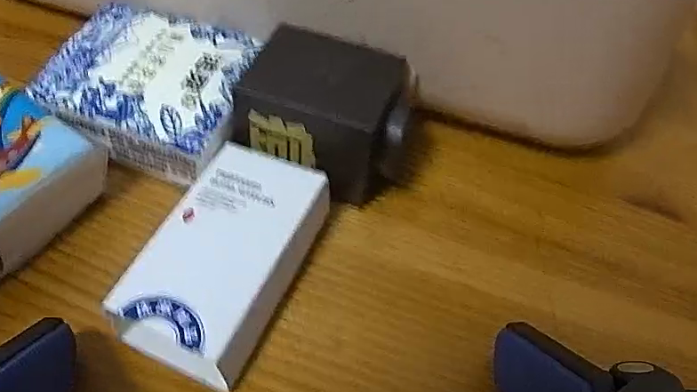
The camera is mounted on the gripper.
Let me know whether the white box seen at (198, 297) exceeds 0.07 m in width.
No.
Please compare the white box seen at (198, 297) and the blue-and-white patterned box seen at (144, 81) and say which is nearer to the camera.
white box
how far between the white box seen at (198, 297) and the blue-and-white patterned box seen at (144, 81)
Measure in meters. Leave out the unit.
0.068
